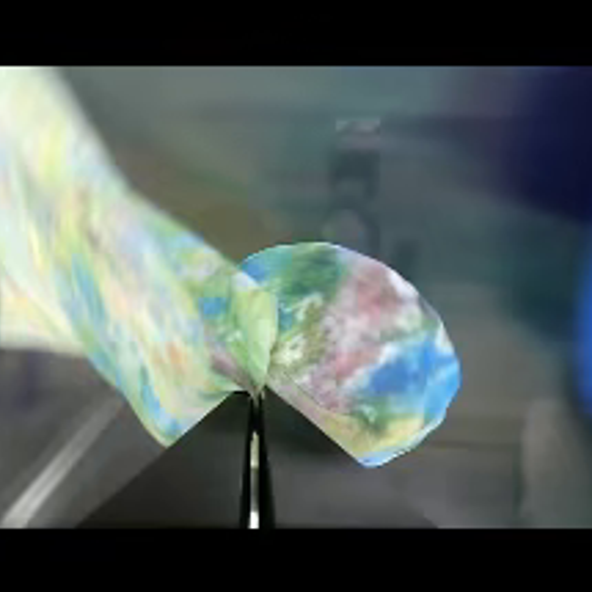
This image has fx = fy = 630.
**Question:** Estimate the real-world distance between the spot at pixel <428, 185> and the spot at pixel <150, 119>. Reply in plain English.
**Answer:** Straight-line distance, the spot at pixel <428, 185> to the spot at pixel <150, 119>: 13.6 cm.

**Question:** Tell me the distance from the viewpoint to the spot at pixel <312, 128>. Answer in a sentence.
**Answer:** The range from the camera to the spot at pixel <312, 128> is 30.1 cm.

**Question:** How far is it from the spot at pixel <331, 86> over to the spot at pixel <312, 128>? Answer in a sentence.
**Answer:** As the crow flies, the spot at pixel <331, 86> to the spot at pixel <312, 128> is 2.0 cm.

